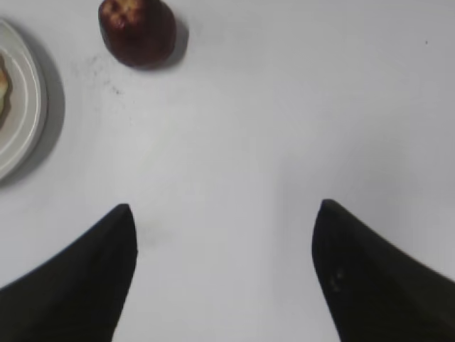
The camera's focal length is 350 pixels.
Do we move right or left to line up with the croissant?
Answer: Left
gripper pushed 0.1m where it points... still short of the croissant? Yes or no?
Answer: Yes
Before grasping the dark red fruit, what lateral and vertical alignment move is needed?
Answer: 0.071m to the left; 0.048m up
At what distance from the camera does the dark red fruit appear?
Answer: 0.299m
